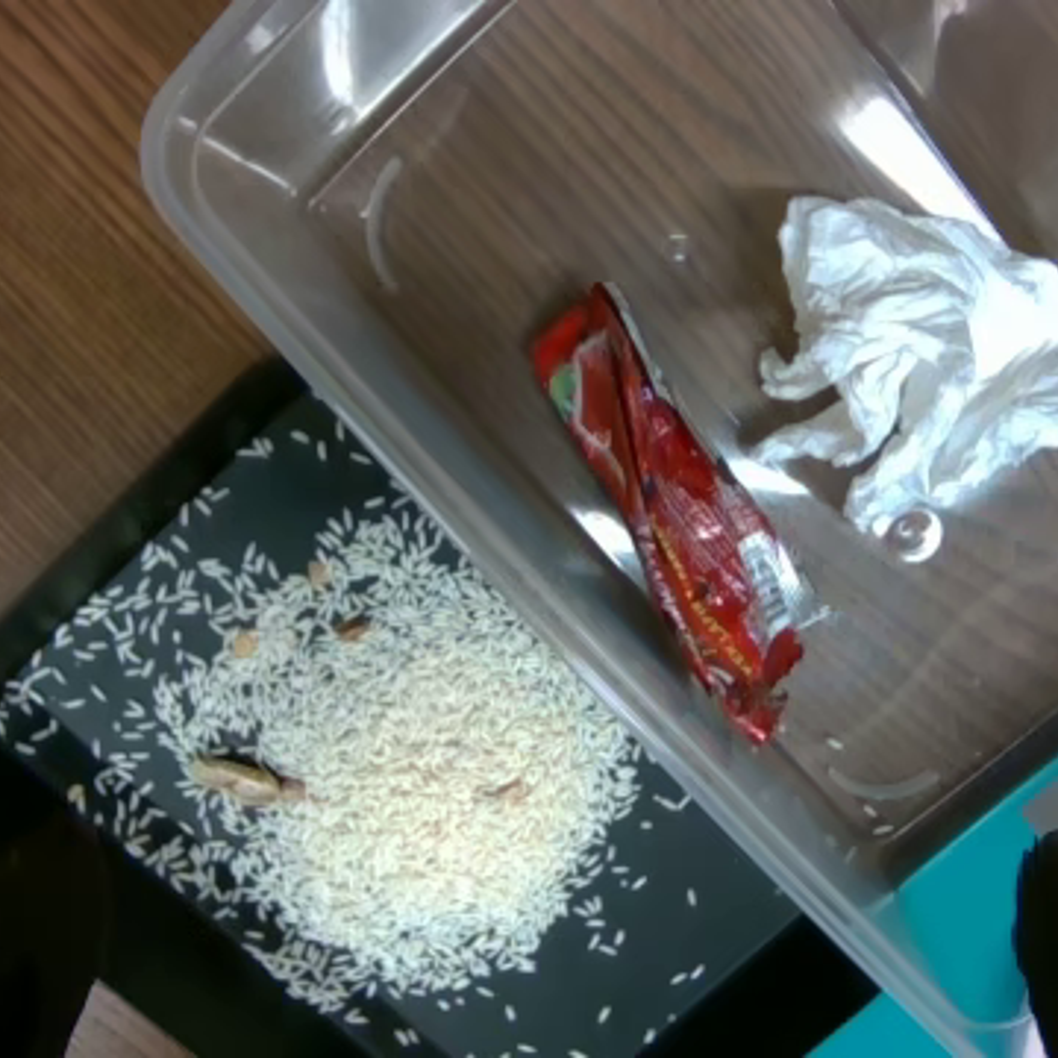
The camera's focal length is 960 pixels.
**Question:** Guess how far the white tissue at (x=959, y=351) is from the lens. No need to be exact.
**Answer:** 0.24 meters

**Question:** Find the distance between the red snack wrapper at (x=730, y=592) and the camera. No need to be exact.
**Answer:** 0.28 meters

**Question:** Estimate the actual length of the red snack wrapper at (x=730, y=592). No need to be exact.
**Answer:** 0.13 meters

